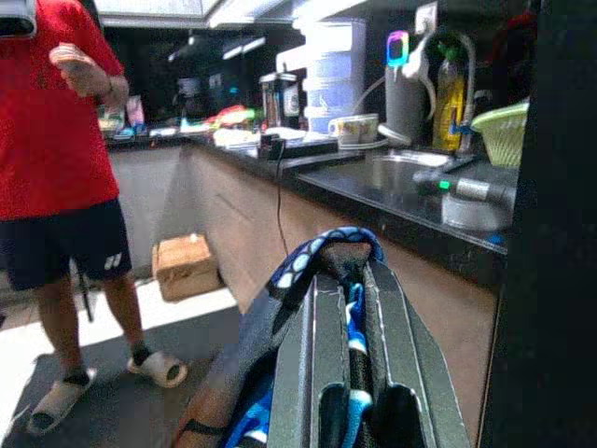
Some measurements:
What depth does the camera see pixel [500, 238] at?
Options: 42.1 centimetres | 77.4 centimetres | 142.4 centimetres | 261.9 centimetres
42.1 centimetres
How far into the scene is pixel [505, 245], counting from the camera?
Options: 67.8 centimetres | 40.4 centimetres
40.4 centimetres
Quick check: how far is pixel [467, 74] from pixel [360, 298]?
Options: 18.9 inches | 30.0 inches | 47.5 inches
47.5 inches
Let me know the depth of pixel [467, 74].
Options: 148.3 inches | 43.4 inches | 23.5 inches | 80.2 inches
43.4 inches
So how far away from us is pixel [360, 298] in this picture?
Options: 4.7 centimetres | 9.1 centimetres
9.1 centimetres
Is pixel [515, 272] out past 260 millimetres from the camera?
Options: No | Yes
Yes
